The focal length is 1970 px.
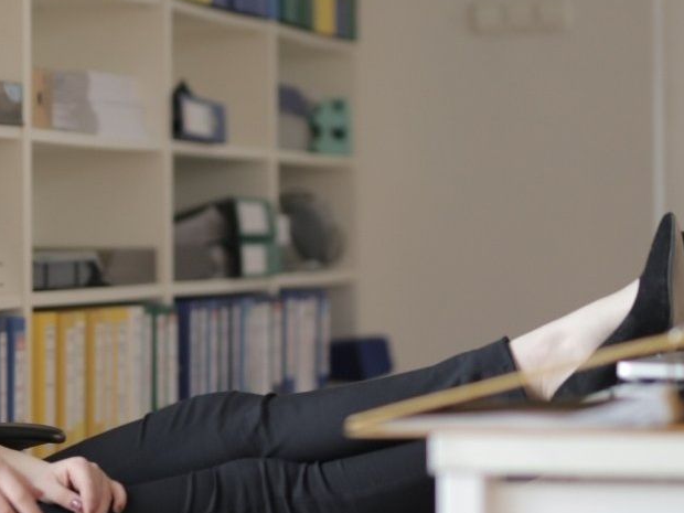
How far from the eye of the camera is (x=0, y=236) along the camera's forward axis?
127 inches

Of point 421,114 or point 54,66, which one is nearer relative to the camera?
point 54,66

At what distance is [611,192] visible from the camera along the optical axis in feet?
16.5

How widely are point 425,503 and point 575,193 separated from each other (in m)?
3.11

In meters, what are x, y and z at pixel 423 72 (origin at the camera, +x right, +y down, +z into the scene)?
(0.21, -0.47, 5.09)

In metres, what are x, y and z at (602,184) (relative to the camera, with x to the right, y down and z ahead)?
(0.66, -0.18, 5.04)

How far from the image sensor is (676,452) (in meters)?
1.44

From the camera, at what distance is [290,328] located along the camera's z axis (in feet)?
14.7

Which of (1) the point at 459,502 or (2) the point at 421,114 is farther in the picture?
(2) the point at 421,114

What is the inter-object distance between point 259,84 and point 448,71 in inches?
29.9

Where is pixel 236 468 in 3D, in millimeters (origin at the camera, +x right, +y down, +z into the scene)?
(-109, 219, 2033)

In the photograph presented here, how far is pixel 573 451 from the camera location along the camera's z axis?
4.75 ft

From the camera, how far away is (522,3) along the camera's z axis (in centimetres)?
504

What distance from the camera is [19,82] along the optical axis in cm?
324

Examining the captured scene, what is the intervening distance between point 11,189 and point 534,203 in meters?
2.12

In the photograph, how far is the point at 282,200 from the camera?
4.76 meters

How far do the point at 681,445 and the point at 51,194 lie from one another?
2600mm

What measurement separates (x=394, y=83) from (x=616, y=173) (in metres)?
0.61

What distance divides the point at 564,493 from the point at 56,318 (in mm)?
1949

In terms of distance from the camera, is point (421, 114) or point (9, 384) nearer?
point (9, 384)

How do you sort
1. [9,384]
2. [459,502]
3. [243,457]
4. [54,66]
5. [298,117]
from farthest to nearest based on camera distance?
[298,117], [54,66], [9,384], [243,457], [459,502]

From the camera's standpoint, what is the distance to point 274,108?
4493 mm

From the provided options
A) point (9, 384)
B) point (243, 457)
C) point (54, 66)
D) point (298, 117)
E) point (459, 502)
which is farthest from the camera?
point (298, 117)
